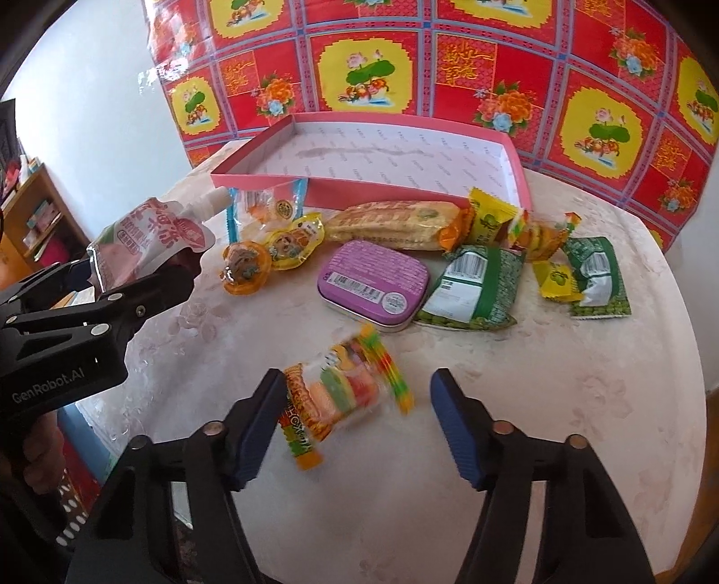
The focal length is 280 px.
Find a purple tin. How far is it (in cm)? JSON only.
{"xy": [372, 282], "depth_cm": 14.6}
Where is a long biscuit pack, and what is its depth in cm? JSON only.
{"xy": [396, 224], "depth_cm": 15.3}
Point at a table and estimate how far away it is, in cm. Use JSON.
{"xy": [554, 382], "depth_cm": 12.2}
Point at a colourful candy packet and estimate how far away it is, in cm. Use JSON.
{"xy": [346, 395], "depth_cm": 11.1}
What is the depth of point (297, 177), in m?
0.191
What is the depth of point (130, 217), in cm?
11.2
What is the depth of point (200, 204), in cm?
13.6
